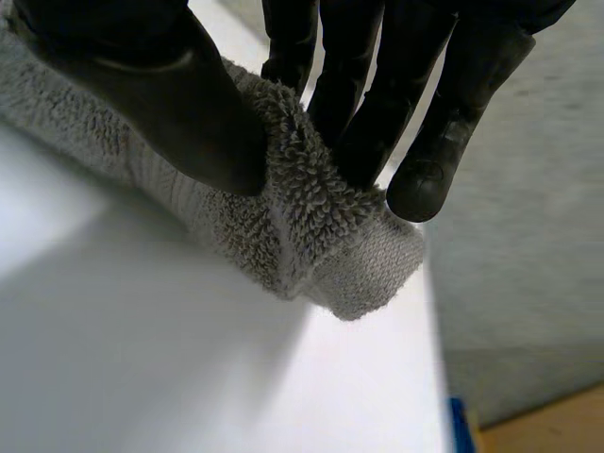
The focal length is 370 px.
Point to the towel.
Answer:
(311, 222)

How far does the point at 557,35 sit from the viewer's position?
49.4 cm

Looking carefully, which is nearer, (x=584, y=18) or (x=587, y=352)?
(x=584, y=18)

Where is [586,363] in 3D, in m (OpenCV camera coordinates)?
(0.563, 0.275, 0.720)

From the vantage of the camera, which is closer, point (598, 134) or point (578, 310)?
point (598, 134)

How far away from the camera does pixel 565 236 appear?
2.017ft

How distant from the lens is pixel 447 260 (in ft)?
2.251

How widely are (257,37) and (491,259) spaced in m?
0.550

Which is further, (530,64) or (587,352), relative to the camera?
(587,352)

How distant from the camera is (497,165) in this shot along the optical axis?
0.588m

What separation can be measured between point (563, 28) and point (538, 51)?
3.6 centimetres

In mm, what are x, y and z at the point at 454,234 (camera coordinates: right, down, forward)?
(277, 20, 659)

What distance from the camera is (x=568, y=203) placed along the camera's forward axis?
0.589 meters

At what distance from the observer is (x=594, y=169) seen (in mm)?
558

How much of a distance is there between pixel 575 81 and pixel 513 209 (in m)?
0.203

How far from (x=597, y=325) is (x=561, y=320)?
0.196ft

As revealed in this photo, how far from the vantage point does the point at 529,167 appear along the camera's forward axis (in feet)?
1.895

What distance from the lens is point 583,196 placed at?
1.901 ft
